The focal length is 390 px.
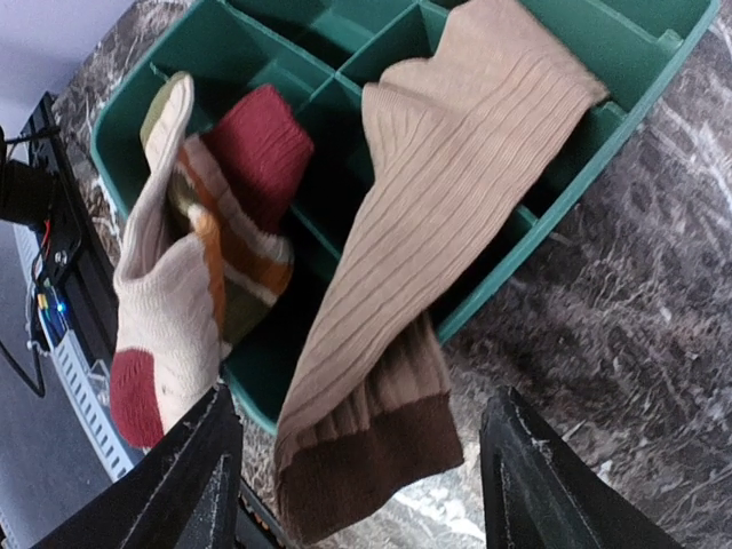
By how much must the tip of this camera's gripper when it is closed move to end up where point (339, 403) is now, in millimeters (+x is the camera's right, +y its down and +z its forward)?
(-6, 7, 29)

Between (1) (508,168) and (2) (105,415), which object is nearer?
(1) (508,168)

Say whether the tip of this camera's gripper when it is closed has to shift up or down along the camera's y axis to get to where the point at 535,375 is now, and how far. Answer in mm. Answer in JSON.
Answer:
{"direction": "down", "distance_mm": 23}

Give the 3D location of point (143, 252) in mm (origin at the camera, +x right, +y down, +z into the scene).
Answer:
(-65, -7, 108)

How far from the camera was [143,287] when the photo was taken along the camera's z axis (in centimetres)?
9.5

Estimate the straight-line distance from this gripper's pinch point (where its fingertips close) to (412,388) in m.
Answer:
0.042

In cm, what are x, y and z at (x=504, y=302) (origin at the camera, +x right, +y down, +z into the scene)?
(7.9, 1.4, 19.6)

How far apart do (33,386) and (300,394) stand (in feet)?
1.033

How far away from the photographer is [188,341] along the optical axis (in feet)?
0.364

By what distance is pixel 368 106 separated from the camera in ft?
0.513

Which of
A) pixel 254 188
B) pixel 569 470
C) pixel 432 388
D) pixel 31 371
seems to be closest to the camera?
pixel 569 470

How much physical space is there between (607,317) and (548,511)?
0.545ft

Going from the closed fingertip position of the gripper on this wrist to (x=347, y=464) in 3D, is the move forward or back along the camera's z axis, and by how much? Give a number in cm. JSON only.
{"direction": "forward", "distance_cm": 2.9}

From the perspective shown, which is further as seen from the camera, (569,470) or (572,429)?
(572,429)

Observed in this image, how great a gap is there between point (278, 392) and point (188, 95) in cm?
13.4

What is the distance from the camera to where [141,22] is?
34.0 centimetres

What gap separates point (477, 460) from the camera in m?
0.188

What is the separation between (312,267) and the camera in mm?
223

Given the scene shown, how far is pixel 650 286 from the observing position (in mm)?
172

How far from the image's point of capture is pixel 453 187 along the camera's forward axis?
0.441 feet

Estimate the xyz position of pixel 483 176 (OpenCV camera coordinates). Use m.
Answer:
(0.046, -0.036, 0.133)

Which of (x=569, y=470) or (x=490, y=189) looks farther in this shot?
(x=490, y=189)

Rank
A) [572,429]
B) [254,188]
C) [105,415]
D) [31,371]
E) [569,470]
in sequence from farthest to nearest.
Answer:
[31,371] > [105,415] > [572,429] > [254,188] > [569,470]

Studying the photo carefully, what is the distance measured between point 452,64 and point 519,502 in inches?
6.71

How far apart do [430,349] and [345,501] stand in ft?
0.181

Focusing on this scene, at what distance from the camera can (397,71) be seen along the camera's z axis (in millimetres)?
165

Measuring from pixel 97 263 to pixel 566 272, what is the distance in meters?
0.355
